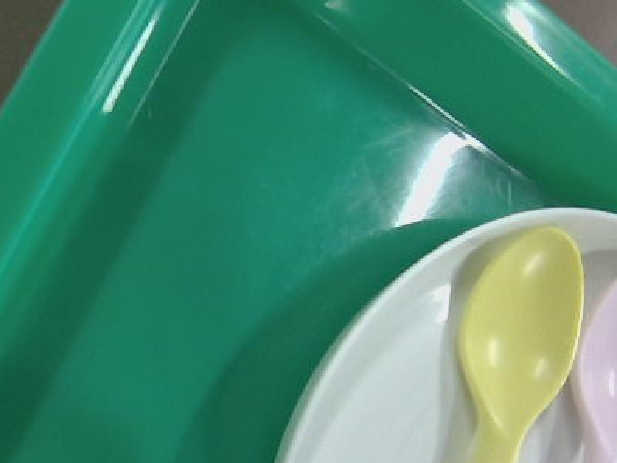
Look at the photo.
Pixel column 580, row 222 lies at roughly 214 mm from the camera.
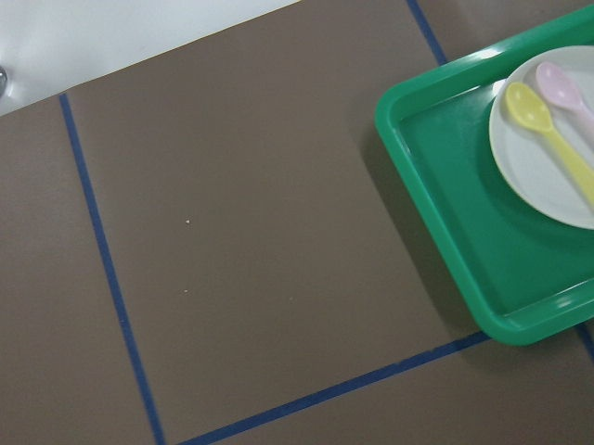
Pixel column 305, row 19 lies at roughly 474 mm from the camera.
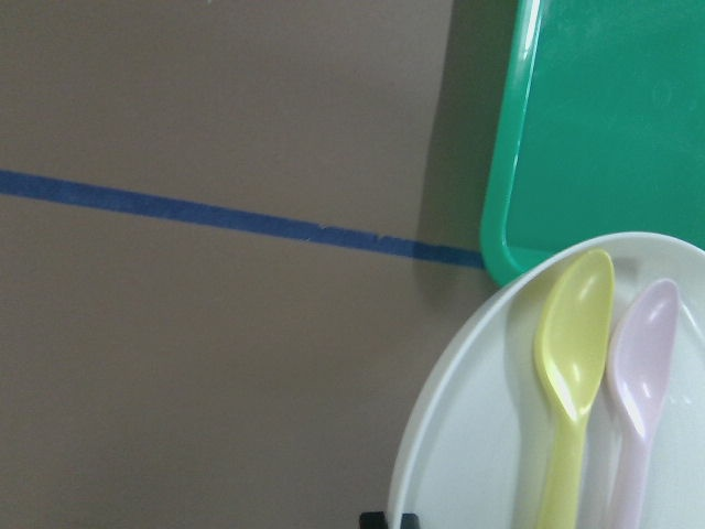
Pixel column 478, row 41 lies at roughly 279 mm from the camera.
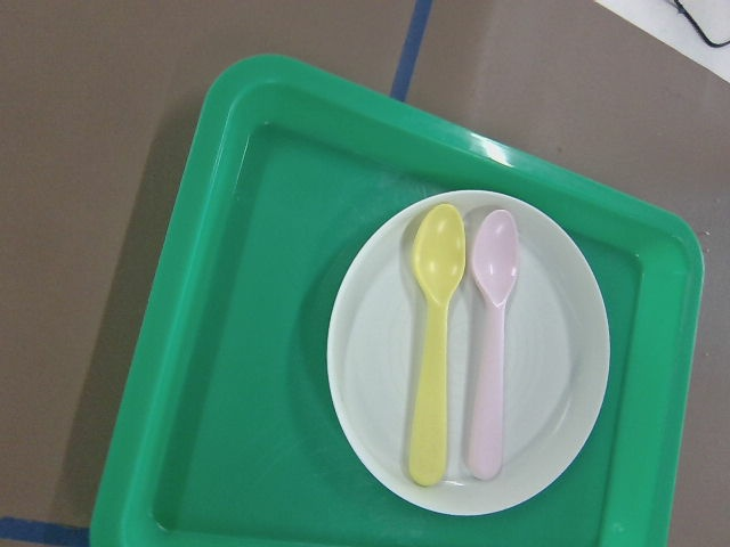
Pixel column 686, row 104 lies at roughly 410 mm from the camera.
